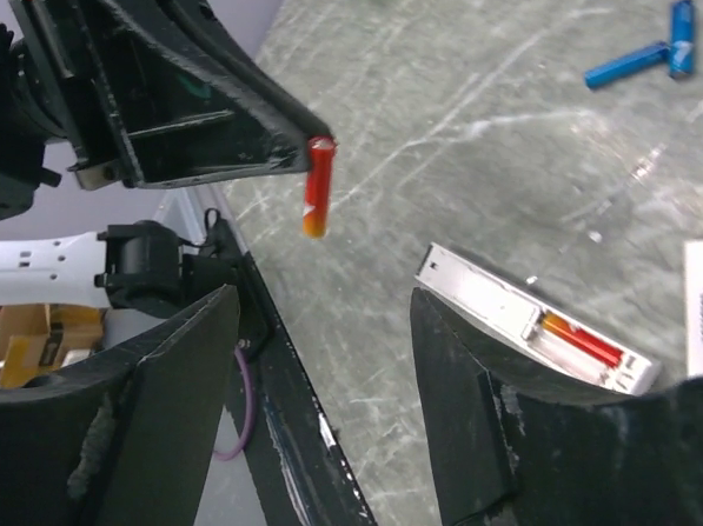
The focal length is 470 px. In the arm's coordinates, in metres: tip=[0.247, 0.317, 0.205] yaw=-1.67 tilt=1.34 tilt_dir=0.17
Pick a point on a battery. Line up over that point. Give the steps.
Battery: at (654, 54)
Spot straight below the gripper: (556, 345)
Offset right in the picture ≈ 0.077 m
Offset up in the picture ≈ 0.156 m
Picture right, in the arm's axes = (cos(yaw), sin(yaw)) = (cos(-1.67), sin(-1.67)) = (-0.099, -0.995)
Picture up, in the arm's axes = (-sin(yaw), cos(yaw)) = (0.995, -0.099)
Move = offset right · picture right + offset up · picture up = 0.077 · (-0.099, -0.995) + 0.156 · (0.995, -0.099) = (0.148, -0.092) m
New position = tip + move = (0.247, 0.317) + (0.148, -0.092) = (0.395, 0.225) m
Length of the move = √(0.148² + (-0.092)²) = 0.174 m
Lined up to begin with (within 0.02 m)? 0.174 ≥ 0.02, so no
